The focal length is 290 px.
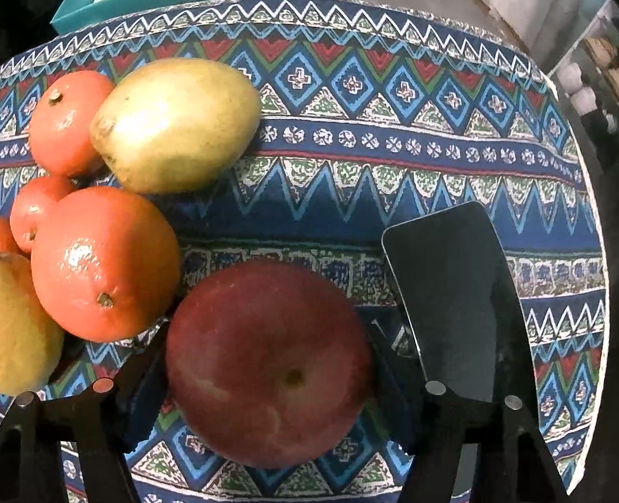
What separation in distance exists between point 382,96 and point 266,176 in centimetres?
9.3

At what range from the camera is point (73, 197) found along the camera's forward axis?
0.084 metres

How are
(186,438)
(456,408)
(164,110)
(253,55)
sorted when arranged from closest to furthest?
(456,408)
(164,110)
(186,438)
(253,55)

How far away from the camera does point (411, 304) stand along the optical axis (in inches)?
5.33

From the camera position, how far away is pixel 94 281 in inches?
3.10

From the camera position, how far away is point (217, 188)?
148mm

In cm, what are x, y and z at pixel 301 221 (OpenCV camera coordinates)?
(-0.4, -1.6, 14.9)

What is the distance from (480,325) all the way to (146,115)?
0.181 meters

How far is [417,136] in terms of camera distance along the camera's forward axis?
0.540 ft

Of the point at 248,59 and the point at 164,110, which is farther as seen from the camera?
the point at 248,59

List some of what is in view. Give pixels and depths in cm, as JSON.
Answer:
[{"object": "red apple", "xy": [270, 369], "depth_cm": 7.6}, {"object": "dark phone", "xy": [456, 292], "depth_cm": 13.8}]

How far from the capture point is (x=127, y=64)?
5.75 inches

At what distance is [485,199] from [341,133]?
0.324 ft

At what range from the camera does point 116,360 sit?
0.119m

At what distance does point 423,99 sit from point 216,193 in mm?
147

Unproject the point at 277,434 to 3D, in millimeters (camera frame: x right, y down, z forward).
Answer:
(-8, 53, 73)

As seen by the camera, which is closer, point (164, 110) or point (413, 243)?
point (164, 110)

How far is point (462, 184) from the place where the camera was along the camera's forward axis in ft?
0.531
